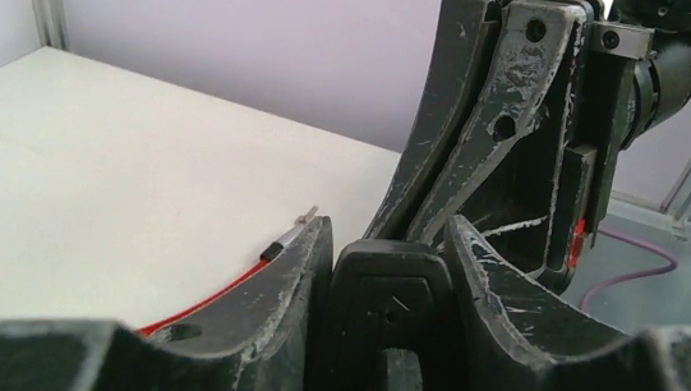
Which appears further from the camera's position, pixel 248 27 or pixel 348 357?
pixel 248 27

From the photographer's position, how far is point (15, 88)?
809 millimetres

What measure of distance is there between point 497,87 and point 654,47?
0.317 ft

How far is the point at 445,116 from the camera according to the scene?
185mm

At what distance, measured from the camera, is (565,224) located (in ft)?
0.632

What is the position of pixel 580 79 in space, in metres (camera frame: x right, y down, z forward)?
(0.079, -0.039, 0.175)

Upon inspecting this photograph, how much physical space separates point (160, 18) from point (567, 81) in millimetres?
819

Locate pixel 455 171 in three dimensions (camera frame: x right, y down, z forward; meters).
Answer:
(0.036, -0.008, 0.176)

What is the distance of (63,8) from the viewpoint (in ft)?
2.985

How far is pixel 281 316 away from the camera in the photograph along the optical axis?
0.085 meters

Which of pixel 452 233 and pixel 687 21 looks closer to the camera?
pixel 452 233

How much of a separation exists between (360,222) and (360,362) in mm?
589

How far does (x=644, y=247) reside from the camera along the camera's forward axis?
28.13 inches

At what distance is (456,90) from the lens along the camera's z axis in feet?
0.603

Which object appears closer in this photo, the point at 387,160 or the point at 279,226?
the point at 279,226

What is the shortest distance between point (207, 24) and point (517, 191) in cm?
75.2

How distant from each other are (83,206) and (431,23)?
1.600 feet

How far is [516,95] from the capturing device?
6.64 inches

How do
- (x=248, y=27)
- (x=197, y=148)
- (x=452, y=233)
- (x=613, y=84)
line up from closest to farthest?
1. (x=452, y=233)
2. (x=613, y=84)
3. (x=197, y=148)
4. (x=248, y=27)

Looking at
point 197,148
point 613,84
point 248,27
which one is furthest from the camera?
point 248,27

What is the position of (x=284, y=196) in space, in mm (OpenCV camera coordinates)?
(-75, 0, 705)

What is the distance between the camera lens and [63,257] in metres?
0.591

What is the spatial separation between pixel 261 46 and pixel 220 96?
127 mm
